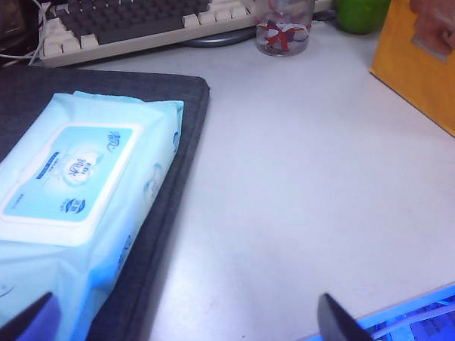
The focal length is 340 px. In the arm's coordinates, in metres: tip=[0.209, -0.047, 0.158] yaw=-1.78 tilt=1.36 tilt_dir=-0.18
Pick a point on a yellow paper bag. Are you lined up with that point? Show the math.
Yellow paper bag: at (417, 47)
Going straight down, the gripper lands: below the image
Offset right in the image: about 0.201 m
Offset up in the image: about 0.297 m
Image right, in the arm's axes = (cos(yaw), sin(yaw)) = (cos(-1.78), sin(-1.78)) = (-0.208, -0.978)
Image up, in the arm's axes = (-sin(yaw), cos(yaw)) = (0.978, -0.208)
Move = offset right * image right + offset up * image up = 0.201 * (-0.208, -0.978) + 0.297 * (0.978, -0.208) = (0.249, -0.258) m
Goal = tip + move = (0.209, -0.047) + (0.249, -0.258) = (0.458, -0.305) m
Distance to move = sqrt(0.249^2 + (-0.258)^2) = 0.359 m
Lined up (within 0.02 m)? 0.359 >= 0.02, so no
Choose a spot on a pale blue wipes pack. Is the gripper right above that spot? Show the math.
Pale blue wipes pack: at (71, 206)
Going straight down, the gripper lands: below the image
Offset right in the image: about -0.093 m
Offset up in the image: about 0.098 m
Image right, in the arm's axes = (cos(yaw), sin(yaw)) = (cos(-1.78), sin(-1.78)) = (-0.208, -0.978)
Image up, in the arm's axes = (-sin(yaw), cos(yaw)) = (0.978, -0.208)
Move = offset right * image right + offset up * image up = -0.093 * (-0.208, -0.978) + 0.098 * (0.978, -0.208) = (0.115, 0.071) m
Goal = tip + move = (0.209, -0.047) + (0.115, 0.071) = (0.324, 0.024) m
Distance to move = sqrt(0.115^2 + 0.071^2) = 0.135 m
Lined up (within 0.02 m)? 0.135 >= 0.02, so no
